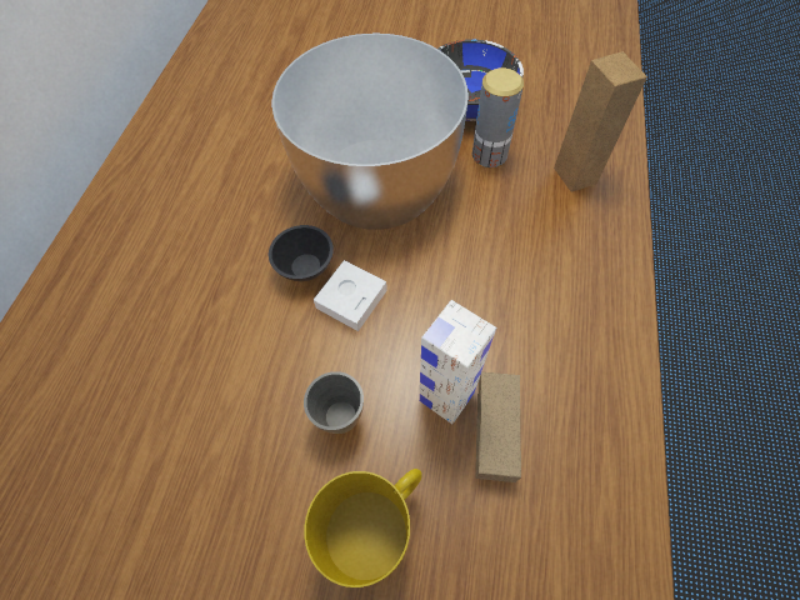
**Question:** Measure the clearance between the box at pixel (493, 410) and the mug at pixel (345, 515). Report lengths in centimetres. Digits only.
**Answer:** 6

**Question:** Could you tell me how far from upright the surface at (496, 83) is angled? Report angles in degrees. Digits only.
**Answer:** 88

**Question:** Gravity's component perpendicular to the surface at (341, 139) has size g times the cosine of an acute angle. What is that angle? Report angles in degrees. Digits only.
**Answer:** 64

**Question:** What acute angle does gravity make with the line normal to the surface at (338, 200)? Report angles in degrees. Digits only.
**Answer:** 82

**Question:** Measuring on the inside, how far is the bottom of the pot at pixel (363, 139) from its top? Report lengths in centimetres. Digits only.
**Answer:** 15

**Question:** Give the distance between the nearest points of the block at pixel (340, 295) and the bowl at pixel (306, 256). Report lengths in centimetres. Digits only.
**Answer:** 1

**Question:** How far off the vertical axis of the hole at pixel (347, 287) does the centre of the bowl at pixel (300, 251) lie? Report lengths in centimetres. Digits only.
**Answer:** 7

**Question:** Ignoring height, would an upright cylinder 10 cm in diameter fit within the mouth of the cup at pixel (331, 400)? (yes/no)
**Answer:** no

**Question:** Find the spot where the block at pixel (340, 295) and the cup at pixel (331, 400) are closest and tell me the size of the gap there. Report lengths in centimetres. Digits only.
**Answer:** 8

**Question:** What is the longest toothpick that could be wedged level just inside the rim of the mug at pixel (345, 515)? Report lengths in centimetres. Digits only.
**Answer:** 9

